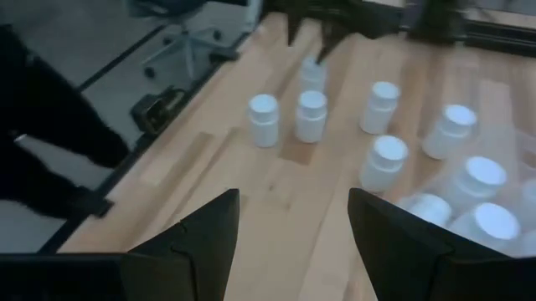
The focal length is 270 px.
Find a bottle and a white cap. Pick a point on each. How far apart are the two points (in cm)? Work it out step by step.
Bottle: at (380, 109), depth ~ 37.4 cm
White cap: at (263, 108), depth ~ 35.2 cm
Gap across the image ~ 16.1 cm
Depth gap = 37.4 - 35.2 = 2.2 cm
Distance = sqrt(gap across the image**2 + depth gap**2) = sqrt(16.1**2 + 2.2**2) = 16.2 cm
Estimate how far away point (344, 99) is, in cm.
46.1
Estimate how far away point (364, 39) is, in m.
0.574
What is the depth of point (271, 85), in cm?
48.9
